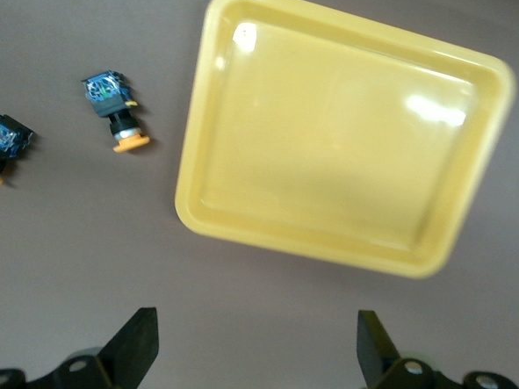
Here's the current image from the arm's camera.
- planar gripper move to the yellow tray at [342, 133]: Right 8.2 cm; up 10.3 cm
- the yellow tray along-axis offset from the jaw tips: 24.2 cm
